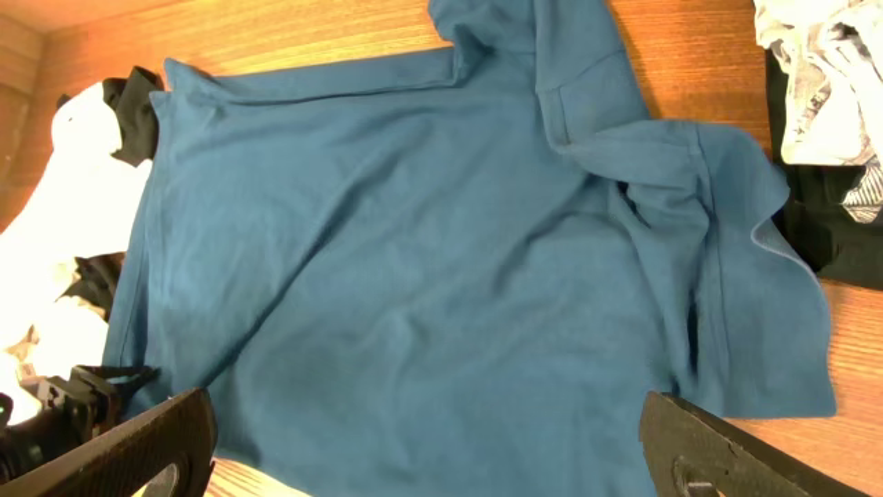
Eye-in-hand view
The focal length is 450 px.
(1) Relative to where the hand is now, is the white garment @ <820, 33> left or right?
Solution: Right
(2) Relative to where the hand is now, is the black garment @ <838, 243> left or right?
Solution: Right
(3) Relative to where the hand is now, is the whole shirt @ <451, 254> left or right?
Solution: Right
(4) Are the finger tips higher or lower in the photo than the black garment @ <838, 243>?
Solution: Lower
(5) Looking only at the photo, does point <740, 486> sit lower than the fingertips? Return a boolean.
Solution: True
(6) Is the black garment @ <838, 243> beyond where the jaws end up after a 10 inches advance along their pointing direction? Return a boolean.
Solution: False
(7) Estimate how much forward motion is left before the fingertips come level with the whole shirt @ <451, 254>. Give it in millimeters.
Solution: Approx. 296 millimeters
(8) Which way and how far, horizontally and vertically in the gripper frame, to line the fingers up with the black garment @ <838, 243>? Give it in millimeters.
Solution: 241 millimeters to the right, then 37 millimeters down
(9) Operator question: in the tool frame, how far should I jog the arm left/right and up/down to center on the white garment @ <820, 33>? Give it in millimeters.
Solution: 207 millimeters to the right, then 77 millimeters up
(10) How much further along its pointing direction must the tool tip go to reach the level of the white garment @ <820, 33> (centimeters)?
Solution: Approx. 19.8 centimeters
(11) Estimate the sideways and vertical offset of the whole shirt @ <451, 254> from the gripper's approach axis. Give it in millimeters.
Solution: 11 millimeters to the right, then 103 millimeters down
